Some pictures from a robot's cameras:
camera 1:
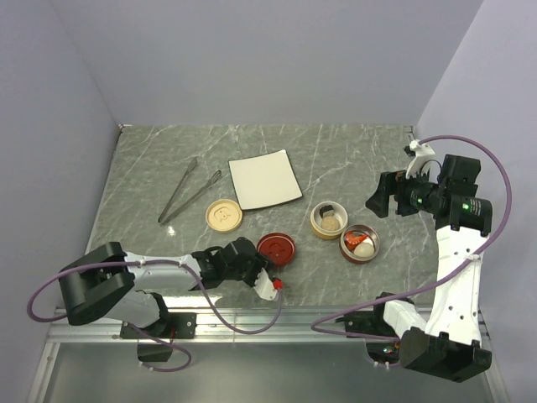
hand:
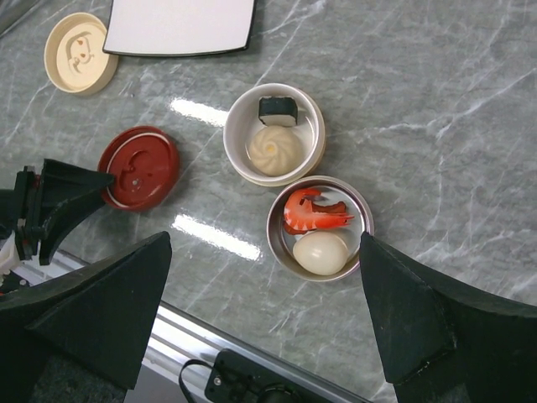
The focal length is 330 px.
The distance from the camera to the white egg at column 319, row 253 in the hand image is 35.8 cm.
